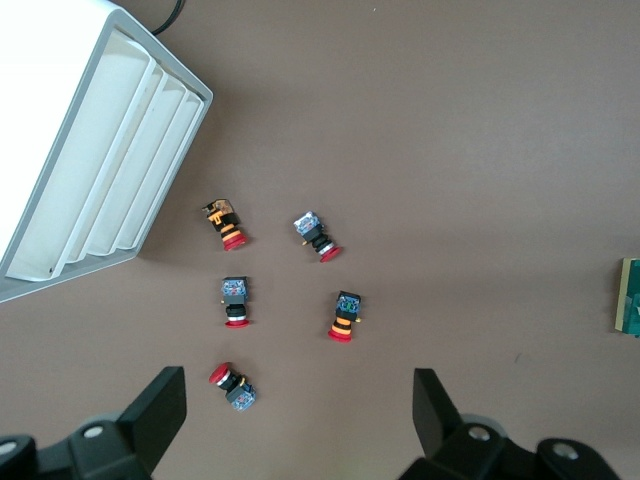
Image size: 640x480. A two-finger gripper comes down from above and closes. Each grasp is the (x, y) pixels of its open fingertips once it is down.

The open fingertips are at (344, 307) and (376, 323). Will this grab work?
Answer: No

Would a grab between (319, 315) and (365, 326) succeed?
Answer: Yes

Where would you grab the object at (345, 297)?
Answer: [[328, 310], [364, 319]]

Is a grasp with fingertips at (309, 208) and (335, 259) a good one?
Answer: Yes

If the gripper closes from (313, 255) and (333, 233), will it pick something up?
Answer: Yes

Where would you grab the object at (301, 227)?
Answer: [[303, 246], [330, 227]]

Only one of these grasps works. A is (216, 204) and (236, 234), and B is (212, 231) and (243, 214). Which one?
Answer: B

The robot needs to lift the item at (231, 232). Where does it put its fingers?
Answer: [[214, 233], [243, 215]]

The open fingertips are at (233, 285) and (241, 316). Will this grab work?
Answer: No

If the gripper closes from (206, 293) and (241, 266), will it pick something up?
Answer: No

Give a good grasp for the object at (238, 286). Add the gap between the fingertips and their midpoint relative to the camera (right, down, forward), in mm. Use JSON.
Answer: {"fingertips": [[220, 301], [253, 300]], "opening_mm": 53, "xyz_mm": [-138, 91, 622]}

